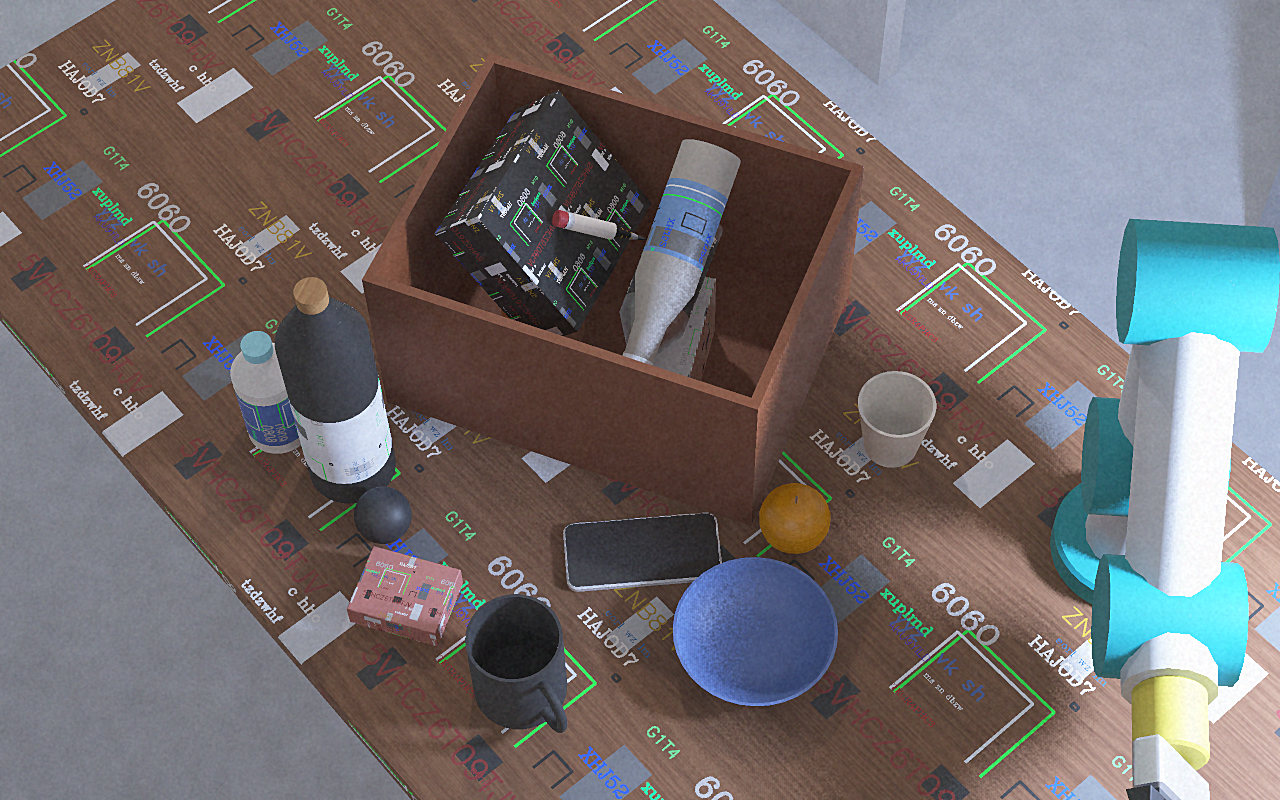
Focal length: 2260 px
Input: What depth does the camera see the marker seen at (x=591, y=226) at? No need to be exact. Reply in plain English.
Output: Roughly 2.2 meters.
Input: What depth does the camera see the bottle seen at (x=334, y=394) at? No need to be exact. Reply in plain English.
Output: Roughly 2.1 meters.
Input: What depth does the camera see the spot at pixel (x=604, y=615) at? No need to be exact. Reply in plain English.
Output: Roughly 2.2 meters.
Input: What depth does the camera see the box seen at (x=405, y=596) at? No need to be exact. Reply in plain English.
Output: Roughly 2.2 meters.
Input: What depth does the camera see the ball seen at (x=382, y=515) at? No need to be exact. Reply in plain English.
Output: Roughly 2.2 meters.
